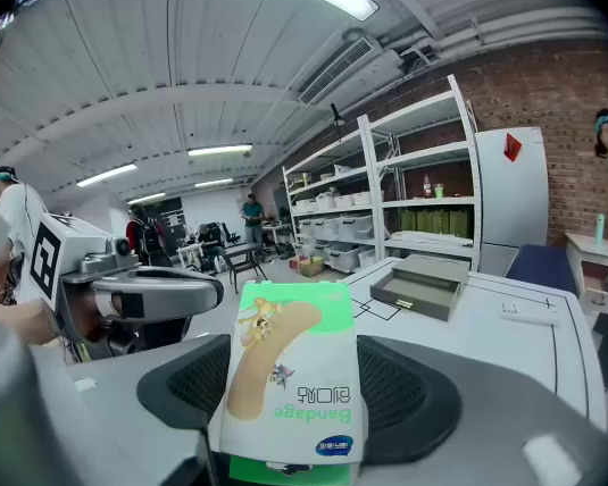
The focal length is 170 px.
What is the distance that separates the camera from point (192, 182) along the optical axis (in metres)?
5.008

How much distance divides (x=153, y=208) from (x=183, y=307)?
24.338 feet

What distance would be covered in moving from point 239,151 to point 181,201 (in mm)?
3243

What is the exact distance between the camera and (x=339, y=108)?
2324 mm

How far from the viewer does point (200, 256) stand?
3.647 m

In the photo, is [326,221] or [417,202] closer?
[417,202]

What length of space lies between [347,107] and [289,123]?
4.467ft

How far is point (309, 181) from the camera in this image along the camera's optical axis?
3.036 metres

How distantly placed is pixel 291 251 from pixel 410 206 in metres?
2.554

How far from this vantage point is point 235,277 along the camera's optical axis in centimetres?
249.1

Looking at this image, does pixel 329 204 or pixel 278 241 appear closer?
pixel 329 204

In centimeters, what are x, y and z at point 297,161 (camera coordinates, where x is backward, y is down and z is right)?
(-396.1, -197.2, -14.9)

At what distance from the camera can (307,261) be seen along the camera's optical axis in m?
2.933

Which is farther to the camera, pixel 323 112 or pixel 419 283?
pixel 323 112

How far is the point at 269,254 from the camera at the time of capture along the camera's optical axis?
450.9 centimetres

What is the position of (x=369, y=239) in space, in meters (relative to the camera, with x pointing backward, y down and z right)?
(-2.030, -0.051, 0.801)

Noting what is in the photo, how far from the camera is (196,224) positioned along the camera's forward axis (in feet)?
18.518

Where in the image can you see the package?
[291, 376]
